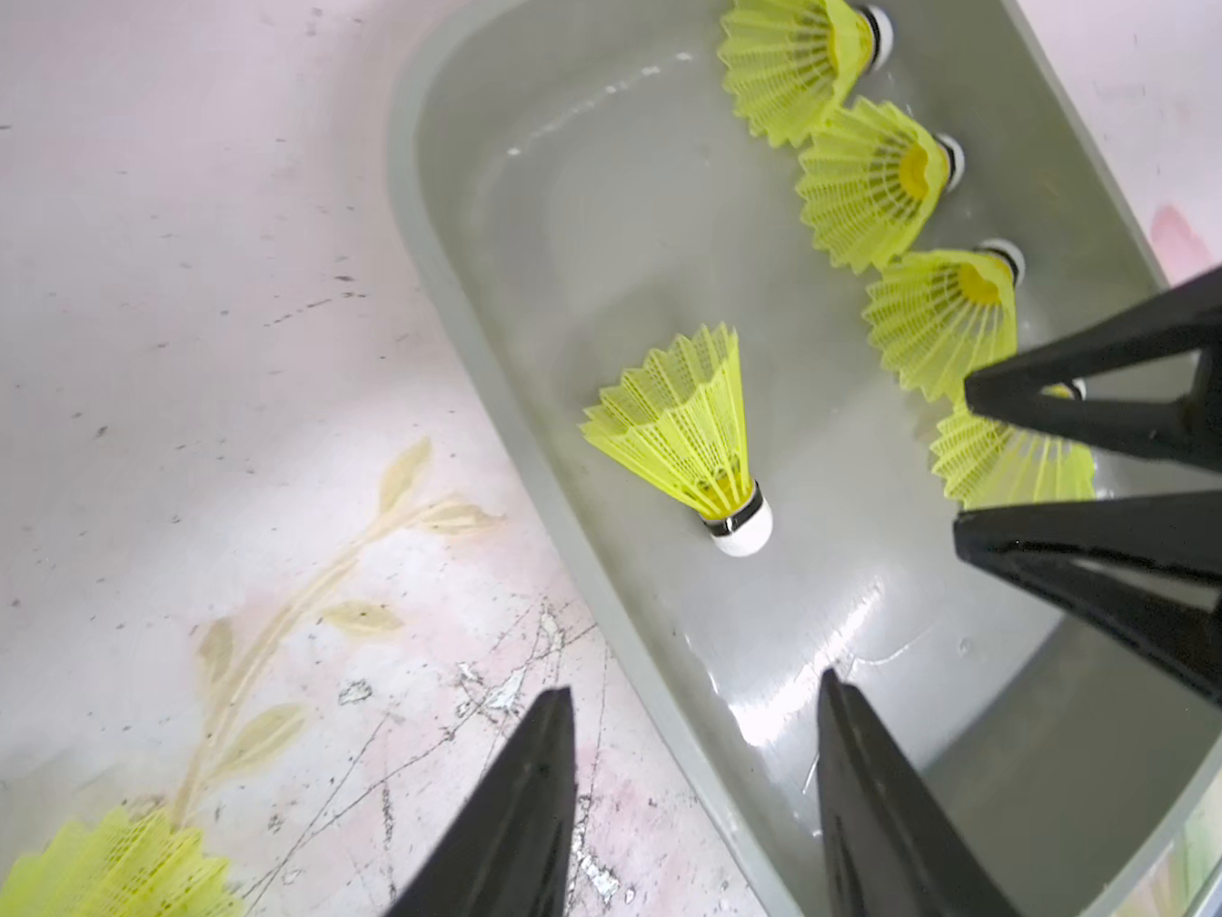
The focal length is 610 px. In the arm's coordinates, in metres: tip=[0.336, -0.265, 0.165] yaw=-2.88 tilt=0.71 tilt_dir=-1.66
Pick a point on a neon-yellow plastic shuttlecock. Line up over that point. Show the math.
Neon-yellow plastic shuttlecock: at (125, 879)
Going straight down, the gripper lands at: (613, 623)
Offset right in the image ~ -0.137 m
Offset up in the image ~ -0.073 m
Image right, in the arm's axes = (cos(yaw), sin(yaw)) = (cos(-2.88), sin(-2.88)) = (-0.966, -0.259)
Image up, in the arm's axes = (-sin(yaw), cos(yaw)) = (0.259, -0.966)
Move = offset right * image right + offset up * image up = -0.137 * (-0.966, -0.259) + (-0.073) * (0.259, -0.966) = (0.113, 0.106) m
New position = tip + move = (0.336, -0.265) + (0.113, 0.106) = (0.449, -0.159) m
Length of the move = sqrt(0.113**2 + 0.106**2) = 0.155 m
Lined up already (within 0.02 m)? 0.155 >= 0.02, so no
